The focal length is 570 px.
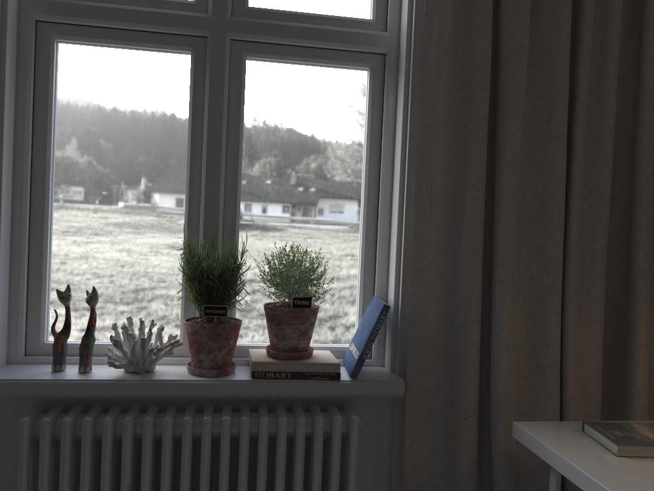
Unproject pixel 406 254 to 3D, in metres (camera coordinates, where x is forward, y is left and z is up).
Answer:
(1.60, -0.22, -0.03)

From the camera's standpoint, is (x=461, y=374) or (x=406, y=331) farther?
(x=406, y=331)

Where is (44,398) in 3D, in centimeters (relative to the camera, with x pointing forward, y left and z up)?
(144, 72, -39)

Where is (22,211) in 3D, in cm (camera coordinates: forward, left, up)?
(152, 82, 8)

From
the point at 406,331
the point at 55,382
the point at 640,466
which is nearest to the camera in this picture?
the point at 640,466

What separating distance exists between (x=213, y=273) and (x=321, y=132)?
536 mm

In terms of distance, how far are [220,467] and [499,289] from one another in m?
0.85

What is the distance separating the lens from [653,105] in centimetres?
155

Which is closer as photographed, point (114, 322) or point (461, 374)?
point (461, 374)

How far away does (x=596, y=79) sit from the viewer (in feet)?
5.22

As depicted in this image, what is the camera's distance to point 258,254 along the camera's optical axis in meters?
1.67

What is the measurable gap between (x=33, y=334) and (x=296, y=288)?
0.74 metres

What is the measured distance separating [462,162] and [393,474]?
0.89m

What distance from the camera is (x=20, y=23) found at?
1506 mm

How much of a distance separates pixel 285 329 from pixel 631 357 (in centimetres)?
94

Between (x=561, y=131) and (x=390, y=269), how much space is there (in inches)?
23.6

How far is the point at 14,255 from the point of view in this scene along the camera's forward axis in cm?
152

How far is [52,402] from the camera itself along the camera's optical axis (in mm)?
1480

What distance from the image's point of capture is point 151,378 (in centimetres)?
145

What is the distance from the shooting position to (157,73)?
161 cm

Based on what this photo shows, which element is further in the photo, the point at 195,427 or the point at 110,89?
the point at 110,89

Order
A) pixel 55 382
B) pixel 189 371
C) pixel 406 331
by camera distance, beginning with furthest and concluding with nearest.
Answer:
pixel 406 331
pixel 189 371
pixel 55 382

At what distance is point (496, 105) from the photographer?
1.53m
